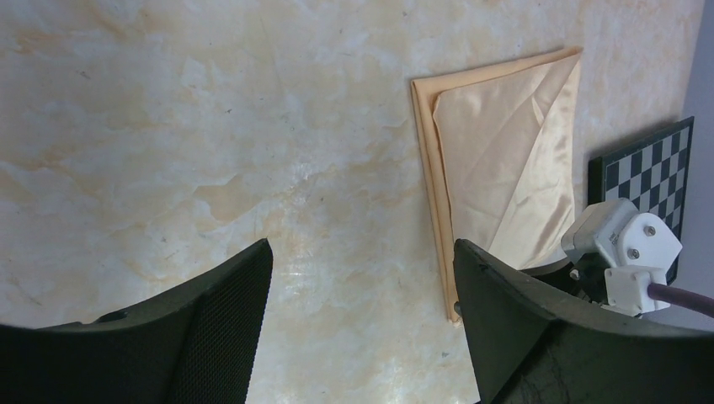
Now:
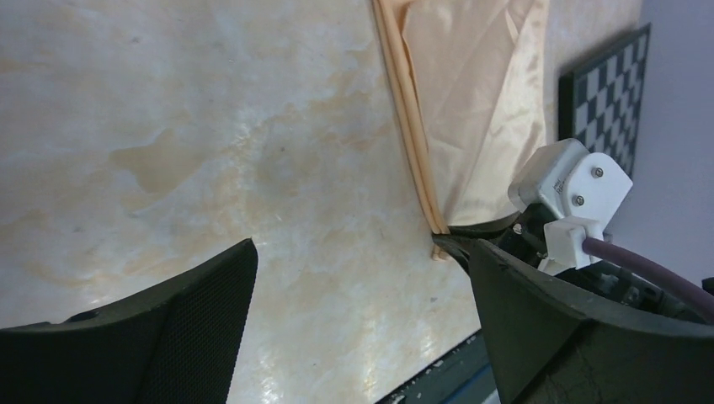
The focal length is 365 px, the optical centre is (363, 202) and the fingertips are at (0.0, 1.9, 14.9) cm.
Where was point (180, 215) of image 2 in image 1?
[235, 240]
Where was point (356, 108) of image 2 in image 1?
[387, 171]
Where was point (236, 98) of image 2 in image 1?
[291, 156]
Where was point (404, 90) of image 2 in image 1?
[432, 160]
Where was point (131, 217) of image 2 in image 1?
[201, 236]
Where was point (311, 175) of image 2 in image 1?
[343, 222]
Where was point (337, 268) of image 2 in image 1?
[355, 305]
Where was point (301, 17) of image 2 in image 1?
[351, 99]
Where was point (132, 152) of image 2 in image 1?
[211, 189]
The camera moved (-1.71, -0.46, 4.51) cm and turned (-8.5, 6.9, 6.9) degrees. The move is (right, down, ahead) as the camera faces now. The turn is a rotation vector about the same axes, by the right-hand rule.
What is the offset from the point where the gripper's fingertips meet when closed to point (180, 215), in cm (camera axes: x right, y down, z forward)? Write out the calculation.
Match in image 1: (235, 240)
Lens distortion: small
Without the rotation = (235, 240) rotated by (8.5, -6.9, -6.9) degrees = (187, 205)
Parallax in y = 205 - 215 = -10 px
Pixels from centre = 205 - 202 = 3 px
Depth = (focal length * move down - pixels from centre * move ahead) / parallax = (365 * (-0.46) - 3 * 4.51) / (-10) = (-167.9 - 13.53) / (-10) = -181.43 / (-10) = 18.1 cm
Right of the camera = (x - centre x) * depth / focal length = (180 - 363) * 18.1 / 365 = -9.1 cm
Down from the camera = (y - centre y) * depth / focal length = (215 - 202) * 18.1 / 365 = 0.6 cm
From the fingertips = (right, down, depth) - fingertips = (-9.1, 0.6, 18.1) - (0.0, 1.9, 14.9) = (-9.1, -1.3, 3.2) cm
Would the fingertips close on that exact spot? no
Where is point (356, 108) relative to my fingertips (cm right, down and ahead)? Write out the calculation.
Match in image 1: (387, 171)
Lens distortion: small
Without the rotation = (387, 171) rotated by (8.5, -6.9, -6.9) degrees = (336, 115)
Parallax in x = 336 - 356 = -20 px
Pixels from centre = 336 - 363 = -27 px
Depth = (focal length * move right - pixels from centre * move ahead) / parallax = (365 * (-1.71) - (-27) * 4.51) / (-20) = (-624.15 - (-121.77)) / (-20) = -502.38 / (-20) = 25.1 cm
Right of the camera = (x - centre x) * depth / focal length = (356 - 363) * 25.1 / 365 = -0.5 cm
Down from the camera = (y - centre y) * depth / focal length = (108 - 202) * 25.1 / 365 = -6.5 cm
From the fingertips = (right, down, depth) - fingertips = (-0.5, -6.5, 25.1) - (0.0, 1.9, 14.9) = (-0.5, -8.4, 10.2) cm
Would the fingertips close on that exact spot? no
